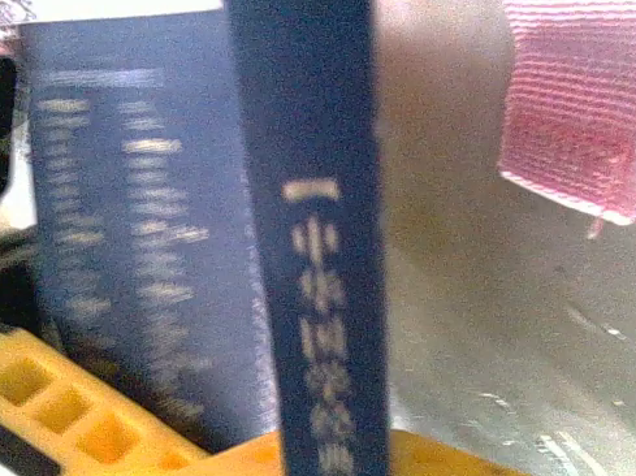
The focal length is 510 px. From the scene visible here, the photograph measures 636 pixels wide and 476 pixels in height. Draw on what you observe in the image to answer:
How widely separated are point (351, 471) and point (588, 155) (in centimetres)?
6.1

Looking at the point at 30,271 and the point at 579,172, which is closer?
the point at 579,172

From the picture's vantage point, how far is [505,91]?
0.089 m

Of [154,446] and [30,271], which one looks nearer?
[154,446]

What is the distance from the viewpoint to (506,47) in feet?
0.283

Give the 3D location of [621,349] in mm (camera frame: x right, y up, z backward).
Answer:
(53, -19, -85)

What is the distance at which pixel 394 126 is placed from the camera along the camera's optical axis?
0.123 m

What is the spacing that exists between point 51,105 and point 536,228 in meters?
0.114

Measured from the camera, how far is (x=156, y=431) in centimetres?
11.4

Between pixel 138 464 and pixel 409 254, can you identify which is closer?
pixel 138 464

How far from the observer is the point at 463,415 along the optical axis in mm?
139

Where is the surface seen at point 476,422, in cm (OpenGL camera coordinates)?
(4.3, -5.0, -13.5)

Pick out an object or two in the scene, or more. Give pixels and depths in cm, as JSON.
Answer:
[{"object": "book", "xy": [319, 203], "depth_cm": 4.2}]

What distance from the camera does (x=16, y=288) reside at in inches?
5.64

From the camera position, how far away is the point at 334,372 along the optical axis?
1.87 inches

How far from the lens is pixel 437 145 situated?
111 mm

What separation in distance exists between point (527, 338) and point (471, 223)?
2.7 cm

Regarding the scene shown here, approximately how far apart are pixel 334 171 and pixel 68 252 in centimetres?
11.4
